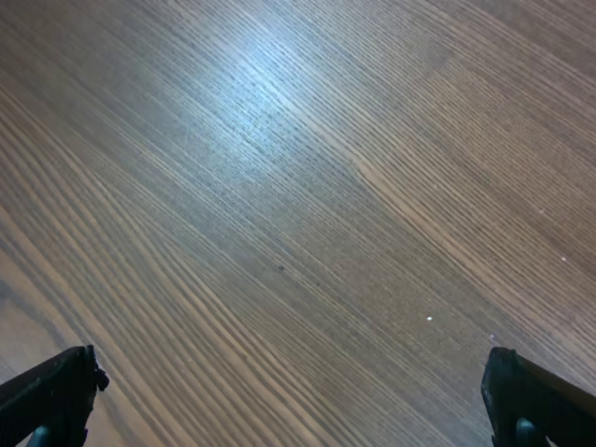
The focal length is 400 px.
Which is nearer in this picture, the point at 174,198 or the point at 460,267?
the point at 460,267

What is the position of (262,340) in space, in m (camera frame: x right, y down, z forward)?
(-0.024, 0.079, 0.271)

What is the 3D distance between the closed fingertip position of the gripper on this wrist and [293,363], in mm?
182

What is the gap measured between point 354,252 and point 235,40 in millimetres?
169

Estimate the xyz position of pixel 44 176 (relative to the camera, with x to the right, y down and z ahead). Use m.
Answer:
(-0.191, -0.035, 0.298)

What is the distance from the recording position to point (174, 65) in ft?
0.942

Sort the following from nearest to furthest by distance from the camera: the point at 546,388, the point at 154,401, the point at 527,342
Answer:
the point at 546,388 → the point at 527,342 → the point at 154,401

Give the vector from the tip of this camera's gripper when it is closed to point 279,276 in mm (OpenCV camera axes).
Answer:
(-10, 1, 176)

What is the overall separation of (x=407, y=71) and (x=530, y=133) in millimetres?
86

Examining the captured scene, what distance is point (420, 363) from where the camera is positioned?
0.841 ft

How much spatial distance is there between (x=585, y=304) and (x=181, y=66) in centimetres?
30.7

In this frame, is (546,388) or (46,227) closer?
(546,388)

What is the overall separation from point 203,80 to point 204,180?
7.2cm

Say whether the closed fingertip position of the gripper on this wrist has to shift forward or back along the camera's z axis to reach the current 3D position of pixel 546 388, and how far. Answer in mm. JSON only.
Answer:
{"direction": "back", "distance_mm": 22}

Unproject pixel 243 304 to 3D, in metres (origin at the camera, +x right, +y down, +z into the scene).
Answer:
(-0.037, 0.055, 0.273)

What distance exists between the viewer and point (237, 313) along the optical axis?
0.274 metres

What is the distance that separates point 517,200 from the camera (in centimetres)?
25.2

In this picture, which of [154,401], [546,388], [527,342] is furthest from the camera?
[154,401]

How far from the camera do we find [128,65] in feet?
0.959

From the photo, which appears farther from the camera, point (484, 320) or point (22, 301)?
point (22, 301)

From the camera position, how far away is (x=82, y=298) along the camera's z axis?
29.1 centimetres

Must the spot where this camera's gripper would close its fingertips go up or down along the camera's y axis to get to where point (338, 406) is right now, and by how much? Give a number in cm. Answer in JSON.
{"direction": "down", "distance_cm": 8.6}

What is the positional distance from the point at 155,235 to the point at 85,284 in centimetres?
6.6

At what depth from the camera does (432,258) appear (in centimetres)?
25.8

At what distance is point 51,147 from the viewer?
0.298 metres

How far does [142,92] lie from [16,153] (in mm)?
110

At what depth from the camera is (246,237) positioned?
27.5 centimetres
